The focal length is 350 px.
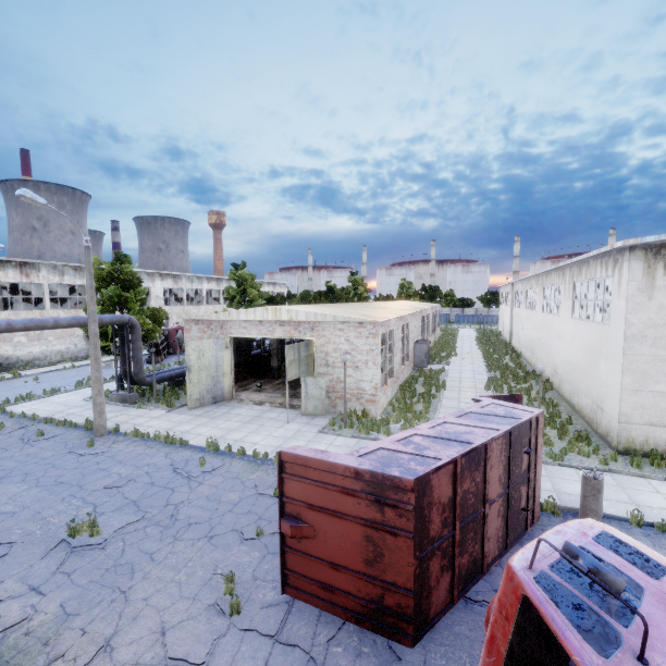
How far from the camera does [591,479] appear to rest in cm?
912

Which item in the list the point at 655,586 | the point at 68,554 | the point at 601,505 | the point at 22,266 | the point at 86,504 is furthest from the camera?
the point at 22,266

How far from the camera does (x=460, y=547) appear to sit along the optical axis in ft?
23.1

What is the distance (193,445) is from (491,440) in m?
12.1

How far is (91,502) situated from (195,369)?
30.3ft

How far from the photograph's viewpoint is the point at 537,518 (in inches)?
372

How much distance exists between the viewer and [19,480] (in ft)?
39.5

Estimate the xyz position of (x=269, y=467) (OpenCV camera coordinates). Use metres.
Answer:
(-2.35, 4.96, 12.83)

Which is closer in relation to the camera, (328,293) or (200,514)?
(200,514)

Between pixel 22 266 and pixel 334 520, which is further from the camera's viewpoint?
pixel 22 266

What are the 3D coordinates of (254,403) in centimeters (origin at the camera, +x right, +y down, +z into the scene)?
(-469, 419, 2065)

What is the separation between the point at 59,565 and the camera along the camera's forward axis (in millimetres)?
8080

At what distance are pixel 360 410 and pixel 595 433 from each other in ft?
35.1

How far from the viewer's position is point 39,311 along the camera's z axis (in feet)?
109

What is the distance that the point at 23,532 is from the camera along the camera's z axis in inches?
362

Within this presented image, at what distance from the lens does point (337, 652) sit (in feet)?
19.7

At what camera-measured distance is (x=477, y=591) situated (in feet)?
23.9

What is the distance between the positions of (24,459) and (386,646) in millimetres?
15030

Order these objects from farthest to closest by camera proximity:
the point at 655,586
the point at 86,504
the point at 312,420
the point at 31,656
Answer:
1. the point at 312,420
2. the point at 86,504
3. the point at 31,656
4. the point at 655,586

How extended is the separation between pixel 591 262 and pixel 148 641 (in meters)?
20.9

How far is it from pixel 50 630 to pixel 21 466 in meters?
9.19

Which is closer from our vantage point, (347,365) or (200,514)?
(200,514)

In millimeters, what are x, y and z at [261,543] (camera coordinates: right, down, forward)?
(-1801, 5320, 8797)
